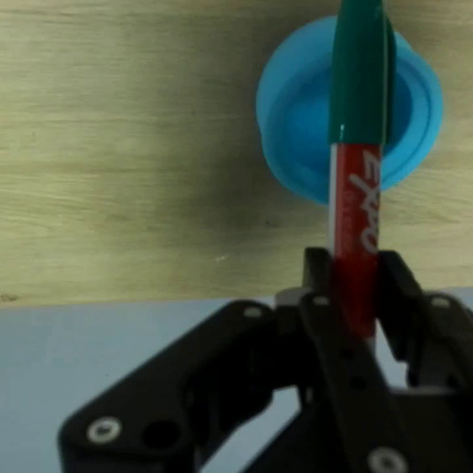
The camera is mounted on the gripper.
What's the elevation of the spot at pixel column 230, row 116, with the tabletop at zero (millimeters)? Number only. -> 0
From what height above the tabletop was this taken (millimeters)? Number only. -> 303
